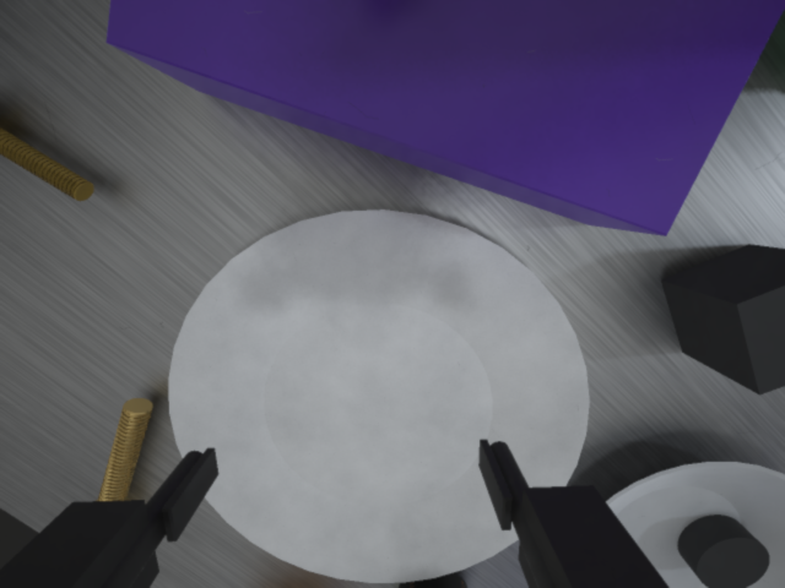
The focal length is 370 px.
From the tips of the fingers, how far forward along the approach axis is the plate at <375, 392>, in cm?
11.1 centimeters

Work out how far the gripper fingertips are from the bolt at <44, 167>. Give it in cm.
21.3 centimeters

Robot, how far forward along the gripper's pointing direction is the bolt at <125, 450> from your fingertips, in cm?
10.4 centimeters

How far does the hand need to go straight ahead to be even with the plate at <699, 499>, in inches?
4.1 inches

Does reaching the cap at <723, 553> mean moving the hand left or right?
Right

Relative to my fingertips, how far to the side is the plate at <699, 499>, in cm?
Right: 22.0 centimeters

